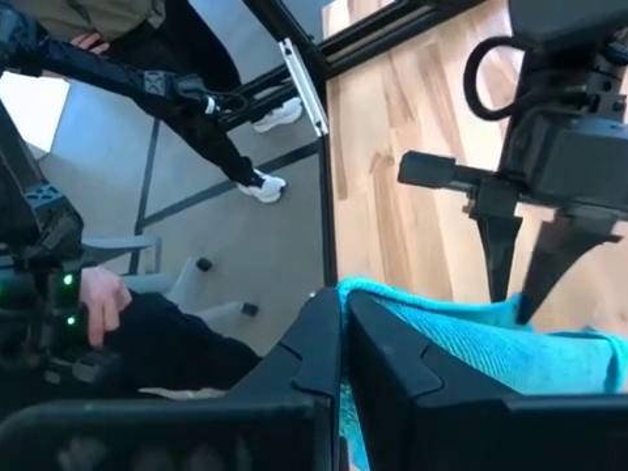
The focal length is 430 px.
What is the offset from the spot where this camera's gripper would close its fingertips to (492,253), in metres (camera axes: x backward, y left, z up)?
(-0.161, -0.104, 0.007)

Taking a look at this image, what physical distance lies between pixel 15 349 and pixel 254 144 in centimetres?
176.7

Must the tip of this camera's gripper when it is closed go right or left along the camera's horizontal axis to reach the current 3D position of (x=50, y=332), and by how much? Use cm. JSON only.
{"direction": "left", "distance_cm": 27.6}

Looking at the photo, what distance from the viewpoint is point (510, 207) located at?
258 mm

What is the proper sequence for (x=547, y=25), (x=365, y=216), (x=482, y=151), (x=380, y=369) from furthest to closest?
(x=365, y=216)
(x=482, y=151)
(x=547, y=25)
(x=380, y=369)

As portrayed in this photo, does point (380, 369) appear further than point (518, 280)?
No

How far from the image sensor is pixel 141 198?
249.0cm

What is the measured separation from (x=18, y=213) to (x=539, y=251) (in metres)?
0.465

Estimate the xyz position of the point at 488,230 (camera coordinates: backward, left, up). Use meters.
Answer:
(-0.266, -0.109, 0.003)

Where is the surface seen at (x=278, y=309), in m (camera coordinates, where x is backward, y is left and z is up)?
(-1.643, 0.139, -0.285)

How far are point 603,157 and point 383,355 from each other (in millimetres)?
195

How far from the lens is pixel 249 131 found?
2.175 m

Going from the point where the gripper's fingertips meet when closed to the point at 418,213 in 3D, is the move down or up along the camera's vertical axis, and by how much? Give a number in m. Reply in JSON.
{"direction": "up", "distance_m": 0.045}

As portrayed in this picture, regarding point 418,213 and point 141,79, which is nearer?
point 418,213

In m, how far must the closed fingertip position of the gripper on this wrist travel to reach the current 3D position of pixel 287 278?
1.578

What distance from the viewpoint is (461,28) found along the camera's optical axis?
23.59 inches

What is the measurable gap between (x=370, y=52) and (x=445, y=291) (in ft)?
1.333

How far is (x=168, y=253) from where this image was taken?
2.147m

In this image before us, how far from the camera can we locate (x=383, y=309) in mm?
92

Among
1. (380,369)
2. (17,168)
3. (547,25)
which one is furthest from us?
(17,168)

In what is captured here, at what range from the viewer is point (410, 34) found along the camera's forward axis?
25.26 inches

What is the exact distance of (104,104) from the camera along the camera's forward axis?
10.937 ft

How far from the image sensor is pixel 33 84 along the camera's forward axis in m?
3.498

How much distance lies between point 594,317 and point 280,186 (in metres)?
1.552

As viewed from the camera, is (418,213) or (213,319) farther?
(213,319)

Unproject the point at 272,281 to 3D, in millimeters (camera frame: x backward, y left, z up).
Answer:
(-1707, 165, -186)

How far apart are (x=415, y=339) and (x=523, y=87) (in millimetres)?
239
